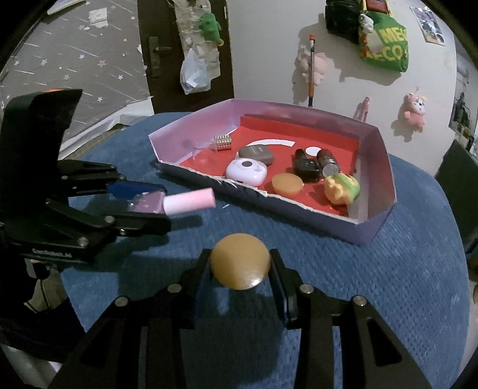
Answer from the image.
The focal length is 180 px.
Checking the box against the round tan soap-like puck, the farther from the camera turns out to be the box.
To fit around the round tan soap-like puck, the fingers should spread 3.7 cm.
